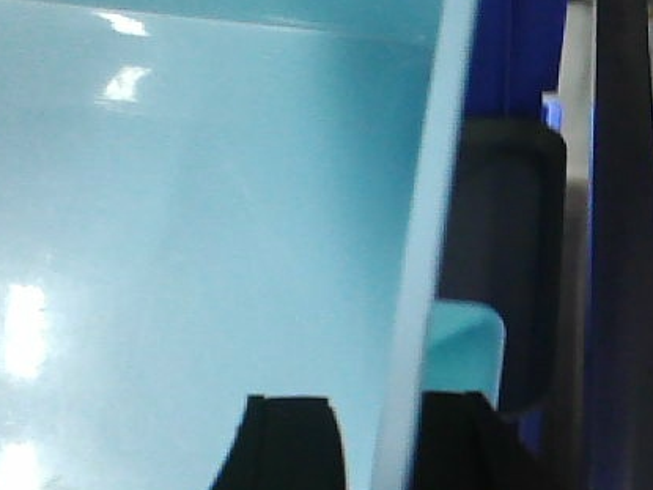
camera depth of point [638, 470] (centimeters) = 36
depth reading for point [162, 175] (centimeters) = 21
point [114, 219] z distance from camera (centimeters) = 20
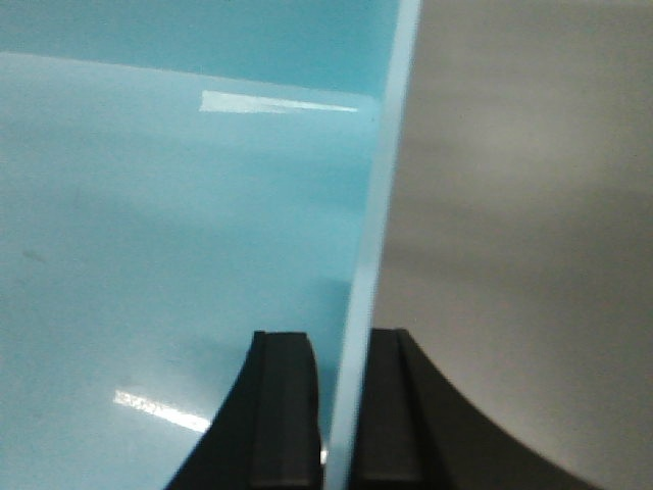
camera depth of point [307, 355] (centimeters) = 10
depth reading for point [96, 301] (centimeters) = 20
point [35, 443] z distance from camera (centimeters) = 18
